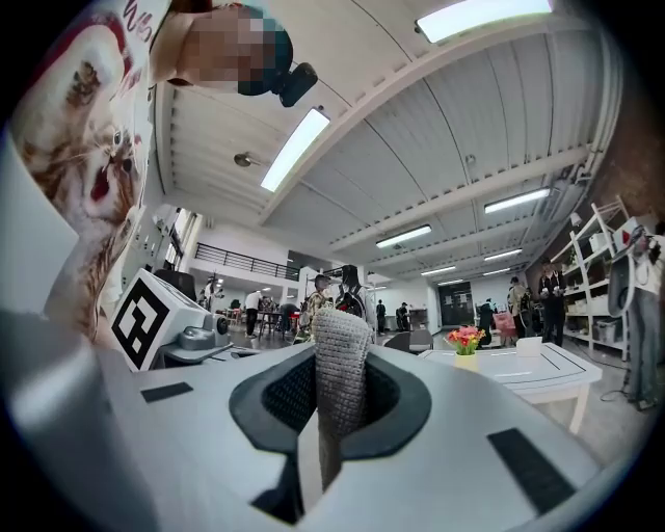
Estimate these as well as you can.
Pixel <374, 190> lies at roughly 8 feet from the camera.
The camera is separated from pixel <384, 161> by 6 feet.
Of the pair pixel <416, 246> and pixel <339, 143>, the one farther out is pixel <416, 246>.
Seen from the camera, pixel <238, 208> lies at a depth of 10 feet.
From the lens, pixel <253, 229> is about 11 feet away.
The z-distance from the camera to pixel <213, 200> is 8 feet.
